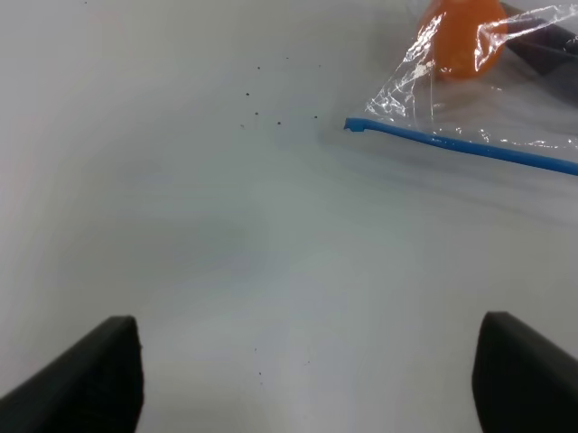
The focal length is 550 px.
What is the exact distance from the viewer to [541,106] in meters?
0.520

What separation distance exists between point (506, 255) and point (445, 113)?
0.531 feet

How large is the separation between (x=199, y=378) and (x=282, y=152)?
0.216 m

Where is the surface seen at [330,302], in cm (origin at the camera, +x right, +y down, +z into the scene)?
(3.2, 6.6, 40.3)

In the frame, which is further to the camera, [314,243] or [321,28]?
[321,28]

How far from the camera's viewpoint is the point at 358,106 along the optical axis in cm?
53.0

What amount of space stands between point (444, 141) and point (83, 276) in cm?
32.6

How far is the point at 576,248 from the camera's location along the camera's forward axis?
42.3cm

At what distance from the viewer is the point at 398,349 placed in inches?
14.93

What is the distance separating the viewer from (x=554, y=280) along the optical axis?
0.408 m

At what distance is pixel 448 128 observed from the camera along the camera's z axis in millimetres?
509

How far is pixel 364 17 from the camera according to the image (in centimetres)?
61.0

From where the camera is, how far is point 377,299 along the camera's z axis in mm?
403

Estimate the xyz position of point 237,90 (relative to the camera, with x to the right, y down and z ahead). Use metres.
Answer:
(-0.049, -0.122, 0.547)

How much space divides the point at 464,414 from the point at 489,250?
132 mm

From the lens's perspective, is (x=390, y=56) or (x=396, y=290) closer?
(x=396, y=290)

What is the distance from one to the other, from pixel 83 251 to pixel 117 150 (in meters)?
0.109

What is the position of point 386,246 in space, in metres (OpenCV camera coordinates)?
(0.077, 0.026, 0.432)

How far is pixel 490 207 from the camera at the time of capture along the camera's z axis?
0.451 m

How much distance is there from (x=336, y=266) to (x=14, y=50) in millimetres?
434

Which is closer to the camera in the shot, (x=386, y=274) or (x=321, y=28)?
(x=386, y=274)
